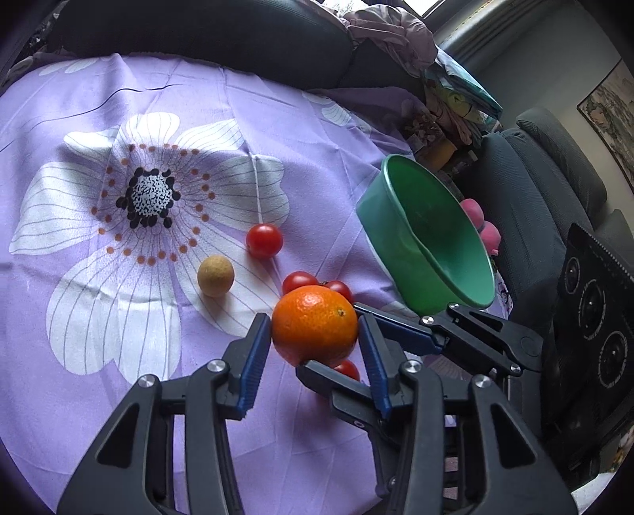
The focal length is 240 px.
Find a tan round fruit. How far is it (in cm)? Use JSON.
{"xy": [216, 274], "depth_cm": 14.1}
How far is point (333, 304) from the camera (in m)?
0.11
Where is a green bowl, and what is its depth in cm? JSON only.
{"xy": [397, 210], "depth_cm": 18.7}
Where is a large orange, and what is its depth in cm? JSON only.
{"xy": [316, 324], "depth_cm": 10.5}
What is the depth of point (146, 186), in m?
0.14
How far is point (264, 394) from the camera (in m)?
0.13
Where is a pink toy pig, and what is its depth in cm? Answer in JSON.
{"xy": [487, 231], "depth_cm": 54.2}
